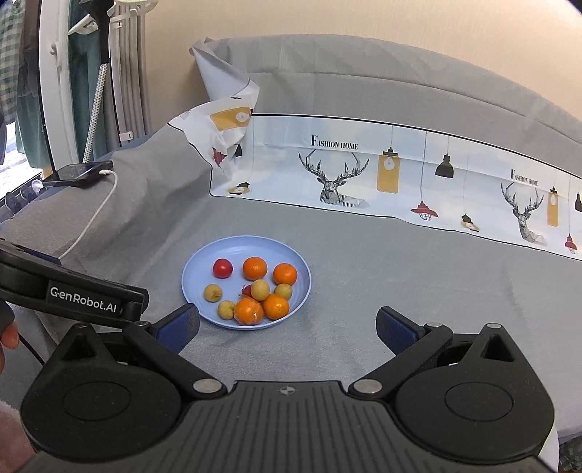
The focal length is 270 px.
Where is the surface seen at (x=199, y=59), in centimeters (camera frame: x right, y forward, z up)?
(-26.7, 64.7, 54.8)

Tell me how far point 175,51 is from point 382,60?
2.498 feet

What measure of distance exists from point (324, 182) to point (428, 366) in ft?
2.25

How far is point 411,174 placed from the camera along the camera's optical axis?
2.209ft

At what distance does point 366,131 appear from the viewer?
66.3 cm

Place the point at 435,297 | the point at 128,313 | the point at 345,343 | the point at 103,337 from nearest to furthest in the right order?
the point at 103,337
the point at 128,313
the point at 345,343
the point at 435,297

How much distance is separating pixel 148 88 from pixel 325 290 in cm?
107.7

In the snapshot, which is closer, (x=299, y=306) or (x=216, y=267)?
(x=299, y=306)

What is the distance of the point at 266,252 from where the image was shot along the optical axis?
18.58 inches

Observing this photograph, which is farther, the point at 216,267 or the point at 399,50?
the point at 399,50

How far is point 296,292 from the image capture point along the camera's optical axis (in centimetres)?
40.4

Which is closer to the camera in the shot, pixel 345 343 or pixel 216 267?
pixel 345 343

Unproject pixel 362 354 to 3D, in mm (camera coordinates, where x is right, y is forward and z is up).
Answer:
(95, 327, -146)

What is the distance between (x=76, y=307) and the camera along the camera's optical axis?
0.341ft

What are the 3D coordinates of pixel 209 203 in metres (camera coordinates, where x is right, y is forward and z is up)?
(-0.190, 0.625, 0.094)

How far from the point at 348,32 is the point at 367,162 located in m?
0.44

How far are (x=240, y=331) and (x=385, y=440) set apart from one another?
327 millimetres

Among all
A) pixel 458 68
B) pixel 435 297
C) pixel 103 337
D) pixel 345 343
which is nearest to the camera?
pixel 103 337

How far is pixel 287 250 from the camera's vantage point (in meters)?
0.46

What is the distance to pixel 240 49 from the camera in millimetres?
631

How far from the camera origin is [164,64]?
824 mm

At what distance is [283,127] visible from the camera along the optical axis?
0.70m

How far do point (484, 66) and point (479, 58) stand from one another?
0.03m
